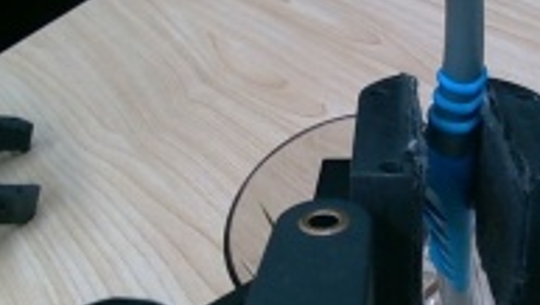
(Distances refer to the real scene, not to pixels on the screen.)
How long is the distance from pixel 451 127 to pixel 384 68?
0.281 m

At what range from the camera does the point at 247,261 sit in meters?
0.193

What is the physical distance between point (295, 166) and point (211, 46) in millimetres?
255

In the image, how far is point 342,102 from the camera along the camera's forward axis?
361 mm

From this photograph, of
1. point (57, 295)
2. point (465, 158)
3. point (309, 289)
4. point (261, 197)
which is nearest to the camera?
point (309, 289)

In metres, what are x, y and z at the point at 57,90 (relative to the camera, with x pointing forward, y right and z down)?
(0.476, -0.150, -0.046)

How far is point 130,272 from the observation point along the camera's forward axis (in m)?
0.335

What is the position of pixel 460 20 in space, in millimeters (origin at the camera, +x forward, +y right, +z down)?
(85, 28, -19)

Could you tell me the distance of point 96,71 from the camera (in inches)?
18.73

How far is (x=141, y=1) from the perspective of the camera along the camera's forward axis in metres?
0.525

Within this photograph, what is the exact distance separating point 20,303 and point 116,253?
0.169 ft

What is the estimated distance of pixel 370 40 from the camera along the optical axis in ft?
1.275

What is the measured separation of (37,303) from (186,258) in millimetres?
80

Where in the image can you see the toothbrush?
(451, 26)

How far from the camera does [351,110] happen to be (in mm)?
354

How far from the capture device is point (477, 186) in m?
0.096

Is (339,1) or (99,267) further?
(339,1)

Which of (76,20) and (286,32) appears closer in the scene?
(286,32)
